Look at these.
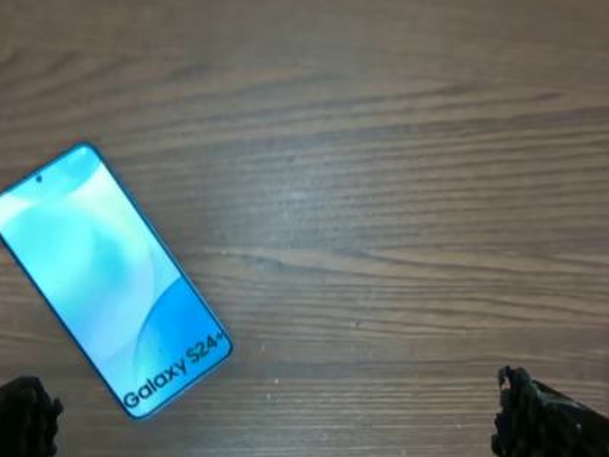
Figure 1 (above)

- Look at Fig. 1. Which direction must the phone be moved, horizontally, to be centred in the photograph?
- right
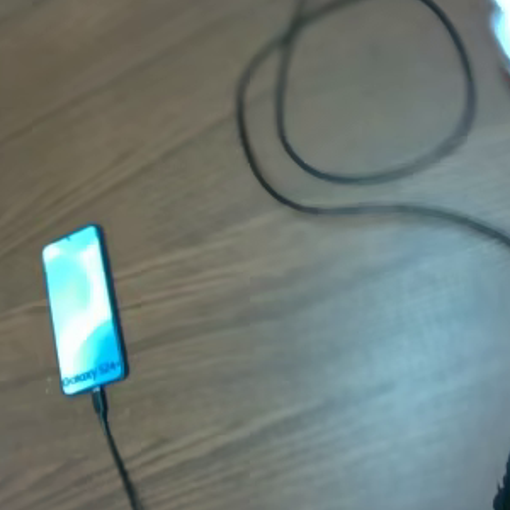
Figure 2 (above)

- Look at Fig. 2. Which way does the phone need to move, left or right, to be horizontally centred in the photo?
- right
